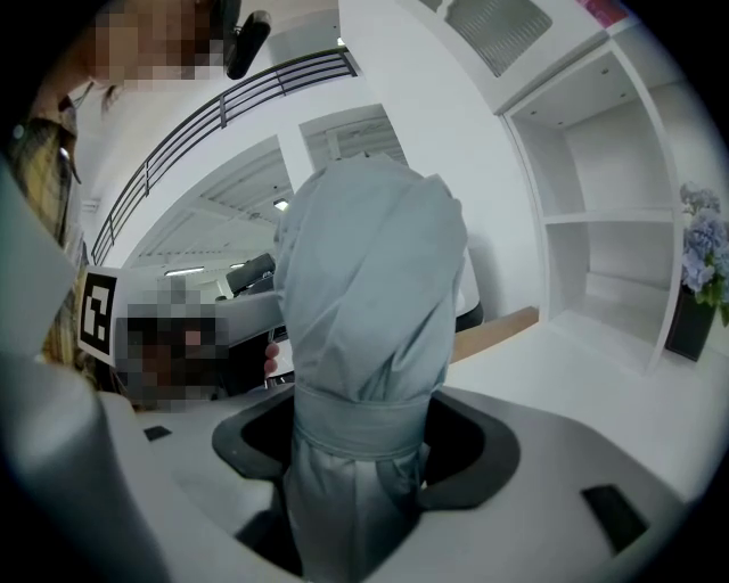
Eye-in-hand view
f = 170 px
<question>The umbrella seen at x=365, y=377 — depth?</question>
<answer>0.062 metres</answer>
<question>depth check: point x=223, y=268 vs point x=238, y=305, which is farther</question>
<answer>point x=223, y=268</answer>
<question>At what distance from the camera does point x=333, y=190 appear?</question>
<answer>0.070 metres</answer>
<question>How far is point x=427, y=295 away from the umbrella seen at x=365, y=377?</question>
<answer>0.040 metres</answer>
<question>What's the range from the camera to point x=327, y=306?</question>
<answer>0.067 metres</answer>
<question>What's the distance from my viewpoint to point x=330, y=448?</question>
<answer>0.065 metres</answer>
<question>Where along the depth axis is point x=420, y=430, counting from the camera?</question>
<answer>0.074 metres</answer>
